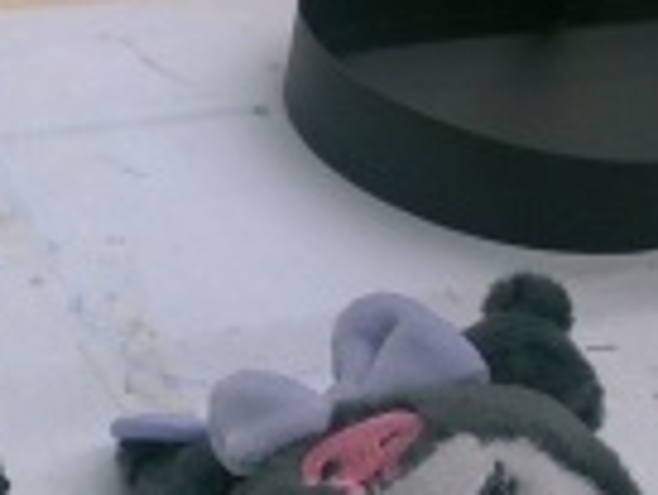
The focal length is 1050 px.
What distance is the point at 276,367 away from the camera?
23.7 centimetres

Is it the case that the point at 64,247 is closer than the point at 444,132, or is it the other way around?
the point at 64,247

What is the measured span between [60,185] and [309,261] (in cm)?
7.3

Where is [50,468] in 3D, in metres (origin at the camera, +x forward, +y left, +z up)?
(0.201, 0.055, -0.044)

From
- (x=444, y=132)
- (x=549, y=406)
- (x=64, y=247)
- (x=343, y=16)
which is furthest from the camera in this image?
(x=343, y=16)

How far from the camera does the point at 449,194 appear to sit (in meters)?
0.289

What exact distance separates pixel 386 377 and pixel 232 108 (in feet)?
0.606

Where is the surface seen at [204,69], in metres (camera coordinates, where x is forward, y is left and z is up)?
(0.355, 0.043, 0.060)

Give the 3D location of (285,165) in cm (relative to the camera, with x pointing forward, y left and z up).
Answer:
(31.1, 1.3, 2.4)

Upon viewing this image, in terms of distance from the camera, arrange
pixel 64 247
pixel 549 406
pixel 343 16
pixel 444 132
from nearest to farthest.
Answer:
pixel 549 406
pixel 64 247
pixel 444 132
pixel 343 16

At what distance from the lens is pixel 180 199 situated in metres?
0.287

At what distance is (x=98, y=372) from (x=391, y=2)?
0.700 feet

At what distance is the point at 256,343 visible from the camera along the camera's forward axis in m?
0.242

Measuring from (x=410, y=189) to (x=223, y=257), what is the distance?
59 mm

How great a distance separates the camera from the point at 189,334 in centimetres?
24.1

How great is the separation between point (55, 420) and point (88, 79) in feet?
0.510

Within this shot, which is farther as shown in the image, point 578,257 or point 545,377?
point 578,257

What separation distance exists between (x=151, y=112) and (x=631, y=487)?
21.5 cm

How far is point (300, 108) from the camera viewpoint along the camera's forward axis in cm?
32.4

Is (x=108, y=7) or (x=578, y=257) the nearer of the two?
(x=578, y=257)

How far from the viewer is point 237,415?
0.537ft

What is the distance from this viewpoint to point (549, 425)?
150mm

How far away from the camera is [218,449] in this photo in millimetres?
164
